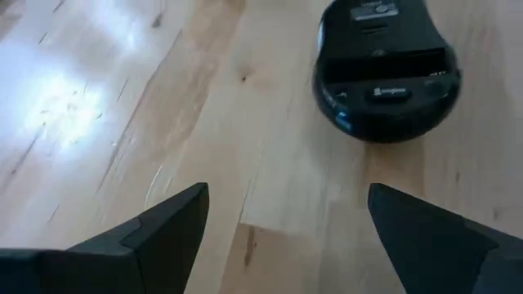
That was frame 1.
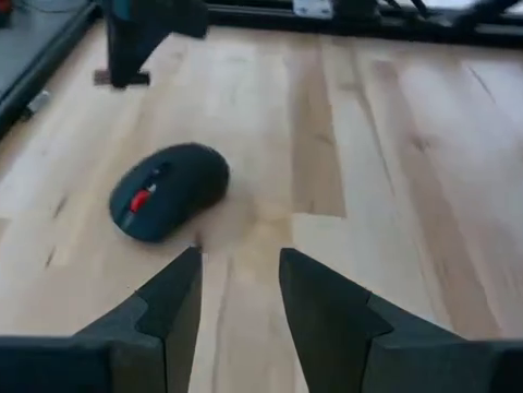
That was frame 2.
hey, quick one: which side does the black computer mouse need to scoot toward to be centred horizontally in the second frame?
Right.
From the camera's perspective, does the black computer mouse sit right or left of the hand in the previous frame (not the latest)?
Right.
